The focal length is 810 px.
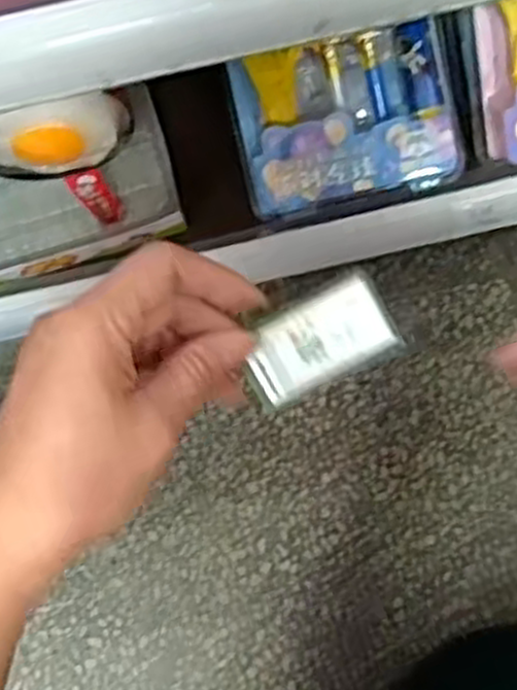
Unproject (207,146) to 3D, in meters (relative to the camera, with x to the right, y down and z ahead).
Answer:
(-0.034, -0.139, 0.573)

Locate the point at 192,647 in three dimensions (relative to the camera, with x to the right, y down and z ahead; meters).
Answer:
(-0.050, 0.234, 0.636)

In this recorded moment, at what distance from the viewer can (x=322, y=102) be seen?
0.539 m

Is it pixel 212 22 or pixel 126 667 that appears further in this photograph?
pixel 126 667

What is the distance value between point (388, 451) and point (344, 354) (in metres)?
0.322

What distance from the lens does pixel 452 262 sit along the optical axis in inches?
25.98

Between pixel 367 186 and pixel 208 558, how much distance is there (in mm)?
316

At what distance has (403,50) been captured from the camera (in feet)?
1.697

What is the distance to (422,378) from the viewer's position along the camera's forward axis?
0.648 meters

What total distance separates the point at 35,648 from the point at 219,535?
16.6cm

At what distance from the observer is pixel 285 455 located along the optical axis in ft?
2.140

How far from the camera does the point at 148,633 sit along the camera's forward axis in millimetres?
642

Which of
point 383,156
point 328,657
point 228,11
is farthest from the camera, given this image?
point 328,657

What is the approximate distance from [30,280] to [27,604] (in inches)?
13.06

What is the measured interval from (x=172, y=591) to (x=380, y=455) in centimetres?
19.5

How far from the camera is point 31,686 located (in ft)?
2.120

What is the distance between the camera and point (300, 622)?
632 millimetres

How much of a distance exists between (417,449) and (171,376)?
374 millimetres

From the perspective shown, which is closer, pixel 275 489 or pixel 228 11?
pixel 228 11

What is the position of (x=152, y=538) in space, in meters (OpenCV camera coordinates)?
(-0.081, 0.153, 0.651)

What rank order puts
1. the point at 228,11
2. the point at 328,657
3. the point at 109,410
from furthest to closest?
the point at 328,657 > the point at 228,11 > the point at 109,410

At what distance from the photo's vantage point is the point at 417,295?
65.9 cm

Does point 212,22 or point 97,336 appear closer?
point 97,336
